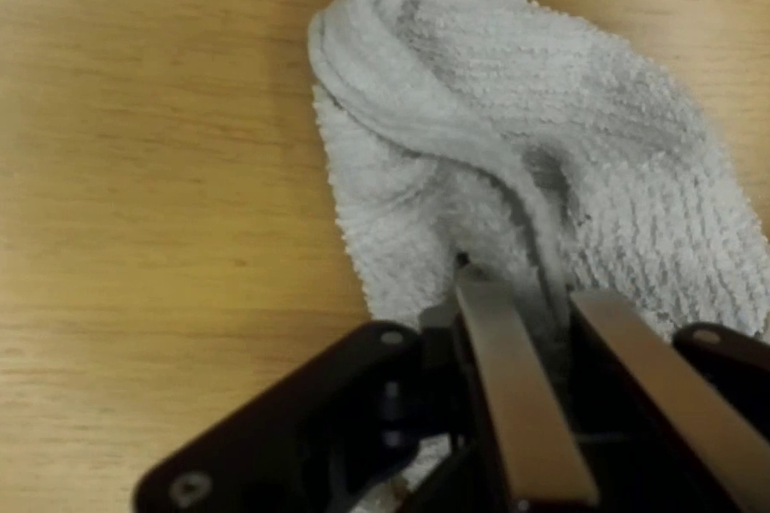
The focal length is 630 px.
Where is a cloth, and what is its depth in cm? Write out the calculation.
Position in the image: (528, 155)
Edge pixels: (328, 168), (718, 137)
Size in the image = sqrt((718 - 328)**2 + (168 - 137)**2) = 391 px
True size ~ 9.5 cm
Distance from the camera = focal length * true size / size in the image = 630 * 9.5 / 391 = 15.3 cm
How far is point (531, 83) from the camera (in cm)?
15.3
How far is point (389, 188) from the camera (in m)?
0.159
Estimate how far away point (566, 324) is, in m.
0.138
